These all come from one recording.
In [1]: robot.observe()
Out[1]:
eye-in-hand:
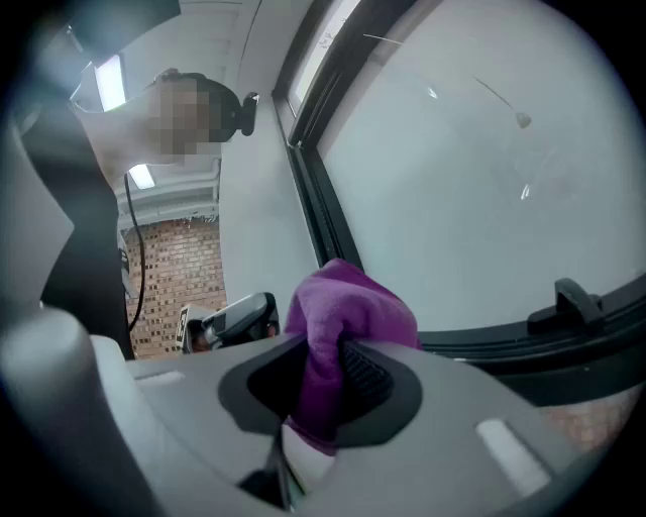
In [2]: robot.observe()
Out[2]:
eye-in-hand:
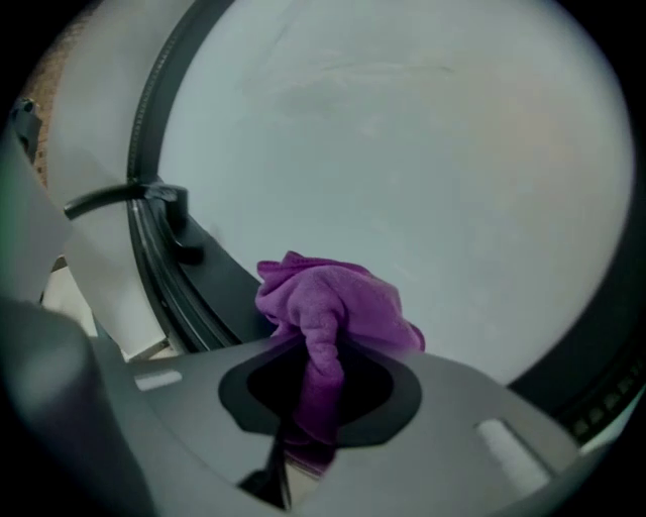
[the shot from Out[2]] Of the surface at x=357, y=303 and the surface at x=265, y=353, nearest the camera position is the surface at x=265, y=353.
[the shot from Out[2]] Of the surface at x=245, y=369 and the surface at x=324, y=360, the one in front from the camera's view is the surface at x=245, y=369.
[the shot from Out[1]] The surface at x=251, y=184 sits 50.9 centimetres from the camera.
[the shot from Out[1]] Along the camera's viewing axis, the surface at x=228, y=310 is 16.1 centimetres out.
